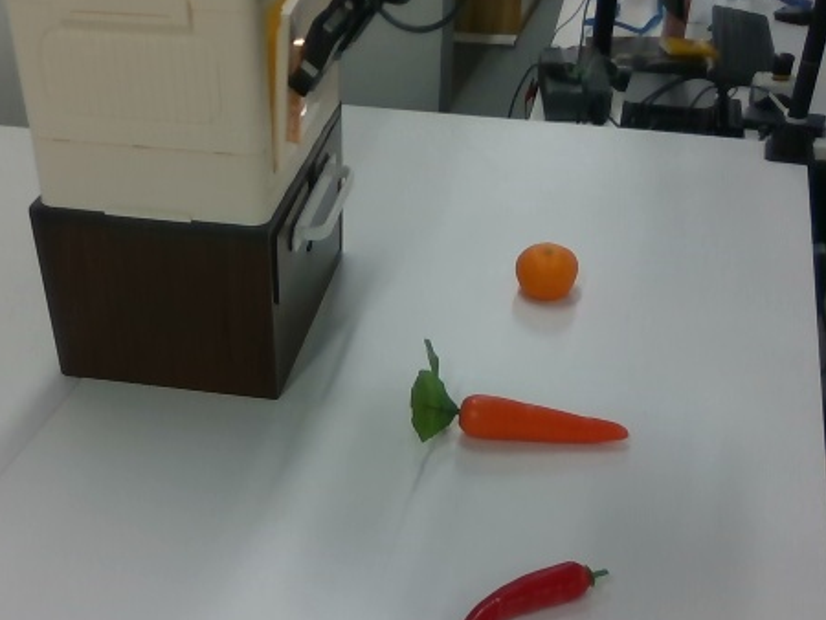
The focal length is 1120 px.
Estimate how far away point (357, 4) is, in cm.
97.4
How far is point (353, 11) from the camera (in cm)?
97.6
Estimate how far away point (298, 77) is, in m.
1.05
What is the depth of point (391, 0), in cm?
97.3
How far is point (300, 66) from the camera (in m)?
1.05
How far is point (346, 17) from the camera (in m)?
0.98
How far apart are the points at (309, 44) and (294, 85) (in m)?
0.06
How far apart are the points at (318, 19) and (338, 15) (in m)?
0.02
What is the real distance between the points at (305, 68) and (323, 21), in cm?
7.9
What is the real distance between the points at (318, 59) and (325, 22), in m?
0.05
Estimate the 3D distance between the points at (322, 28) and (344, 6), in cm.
3.0
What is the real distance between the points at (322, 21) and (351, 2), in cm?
3.3
